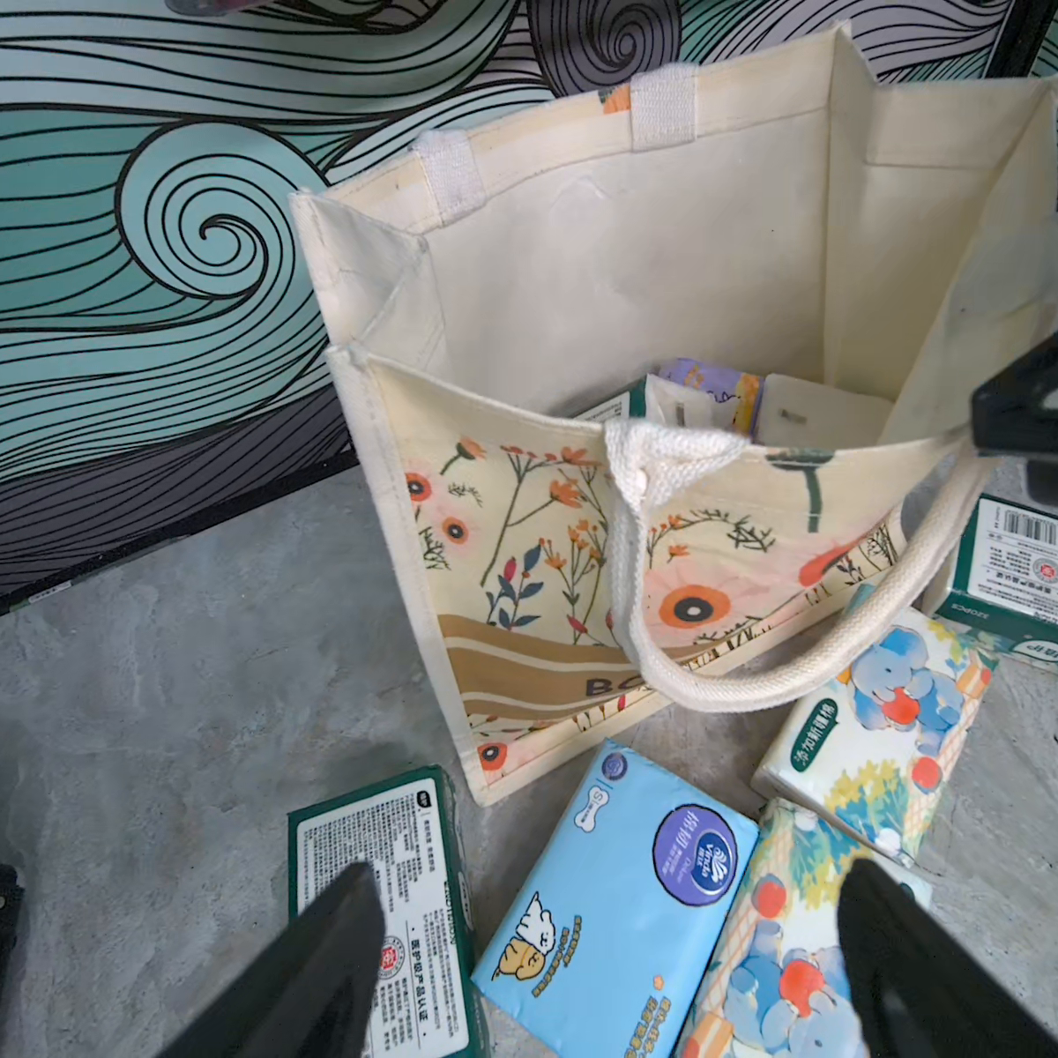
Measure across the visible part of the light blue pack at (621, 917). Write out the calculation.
Actual size ≈ 9.8 cm
Edge pixels: (534, 867), (705, 965)
Apparent size = √((705 − 534)² + (965 − 867)²) = 197 px
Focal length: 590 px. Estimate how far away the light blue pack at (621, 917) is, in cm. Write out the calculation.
Depth = focal length × actual size / apparent size = 590 × 9.8 / 197 = 29.4 cm
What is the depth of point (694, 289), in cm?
38.4
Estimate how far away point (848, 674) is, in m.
0.36
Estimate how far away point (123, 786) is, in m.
0.40
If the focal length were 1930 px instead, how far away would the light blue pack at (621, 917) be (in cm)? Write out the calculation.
Depth = focal length × actual size / apparent size = 1930 × 9.8 / 197 = 96.0 cm
